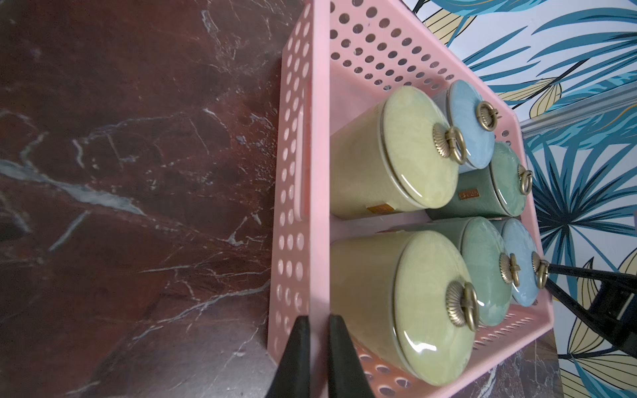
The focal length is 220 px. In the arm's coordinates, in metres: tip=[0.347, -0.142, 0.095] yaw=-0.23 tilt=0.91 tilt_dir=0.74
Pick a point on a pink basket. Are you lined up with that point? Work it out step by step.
Pink basket: pixel (359, 44)
Spot straight below the gripper: (281, 309)
Error right in the picture ≈ 0.066 m
Error up in the picture ≈ 0.197 m
Picture right, in the arm's axes = (cos(yaw), sin(yaw)) = (cos(-0.23), sin(-0.23)) = (0.974, -0.228)
Picture up, in the arm's axes = (-sin(yaw), cos(yaw)) = (0.228, 0.974)
Move = error right * picture right + error up * picture up = 0.066 * (0.974, -0.228) + 0.197 * (0.228, 0.974) = (0.109, 0.177) m
Target = tip + move = (0.347, -0.142) + (0.109, 0.177) = (0.456, 0.035) m
Distance to move = sqrt(0.109^2 + 0.177^2) = 0.208 m
Lined up (within 0.02 m)? 0.208 >= 0.02, so no
